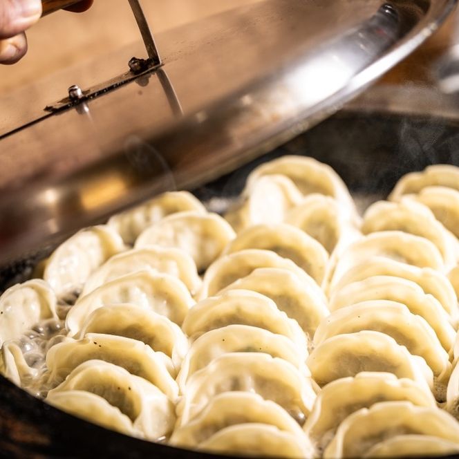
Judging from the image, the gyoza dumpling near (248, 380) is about 78 mm long.
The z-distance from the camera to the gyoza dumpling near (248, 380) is 609 mm.
